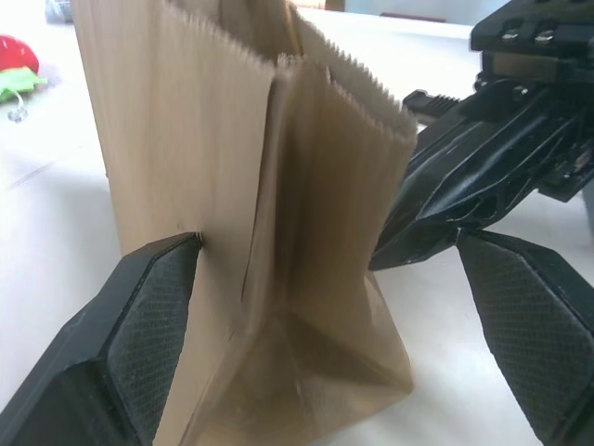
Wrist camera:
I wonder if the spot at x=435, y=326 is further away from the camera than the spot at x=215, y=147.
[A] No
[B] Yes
B
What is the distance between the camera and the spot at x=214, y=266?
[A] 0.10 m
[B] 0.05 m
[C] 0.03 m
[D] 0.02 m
A
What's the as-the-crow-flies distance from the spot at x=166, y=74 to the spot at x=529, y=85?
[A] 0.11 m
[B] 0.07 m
A
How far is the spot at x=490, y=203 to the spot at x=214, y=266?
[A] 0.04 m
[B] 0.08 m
B
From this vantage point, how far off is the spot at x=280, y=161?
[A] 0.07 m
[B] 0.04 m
A
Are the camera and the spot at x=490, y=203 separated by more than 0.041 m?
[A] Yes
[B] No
A
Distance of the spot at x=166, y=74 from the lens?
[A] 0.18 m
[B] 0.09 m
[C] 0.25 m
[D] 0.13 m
B
